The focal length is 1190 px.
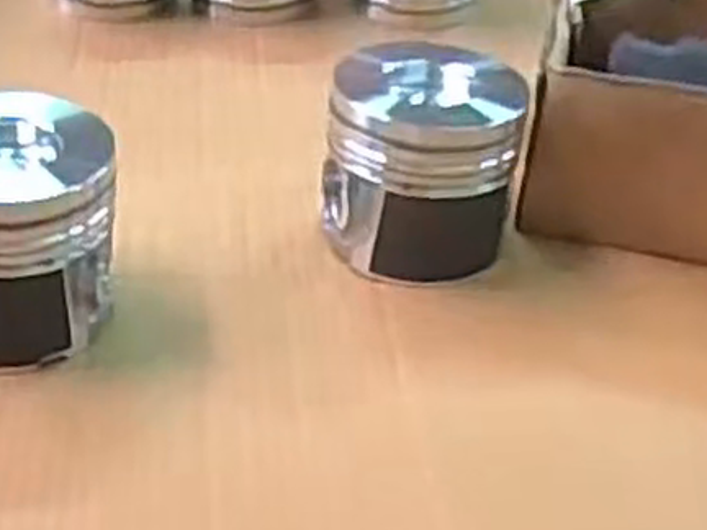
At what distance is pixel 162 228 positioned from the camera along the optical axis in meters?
0.609

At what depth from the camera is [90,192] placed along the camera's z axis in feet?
1.644

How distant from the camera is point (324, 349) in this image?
1.779ft

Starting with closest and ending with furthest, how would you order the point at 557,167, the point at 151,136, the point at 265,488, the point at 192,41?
1. the point at 265,488
2. the point at 557,167
3. the point at 151,136
4. the point at 192,41

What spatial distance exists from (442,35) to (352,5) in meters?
0.072

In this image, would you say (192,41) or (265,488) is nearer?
(265,488)

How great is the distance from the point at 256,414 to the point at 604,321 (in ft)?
0.564

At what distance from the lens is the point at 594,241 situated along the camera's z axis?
63.1cm

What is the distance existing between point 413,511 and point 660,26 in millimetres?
349

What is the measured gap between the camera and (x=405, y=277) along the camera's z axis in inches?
23.03

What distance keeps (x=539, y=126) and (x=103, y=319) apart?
23.2 cm

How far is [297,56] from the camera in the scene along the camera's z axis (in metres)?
0.795

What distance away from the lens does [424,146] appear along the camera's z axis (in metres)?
0.567

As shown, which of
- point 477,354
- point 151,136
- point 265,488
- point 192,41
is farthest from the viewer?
point 192,41

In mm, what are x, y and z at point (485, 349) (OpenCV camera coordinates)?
(57, 37, 542)

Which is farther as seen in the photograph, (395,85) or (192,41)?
(192,41)

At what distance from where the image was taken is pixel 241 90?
29.41 inches

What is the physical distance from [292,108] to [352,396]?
0.262 meters

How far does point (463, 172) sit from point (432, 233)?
0.033 m

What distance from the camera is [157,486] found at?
1.516ft

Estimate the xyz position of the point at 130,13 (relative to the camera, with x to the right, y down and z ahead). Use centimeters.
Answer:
(-16.3, -18.4, 84.9)

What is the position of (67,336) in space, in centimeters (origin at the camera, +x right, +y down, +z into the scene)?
(-12.4, 3.1, 50.8)

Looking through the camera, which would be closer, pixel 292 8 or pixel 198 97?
pixel 198 97
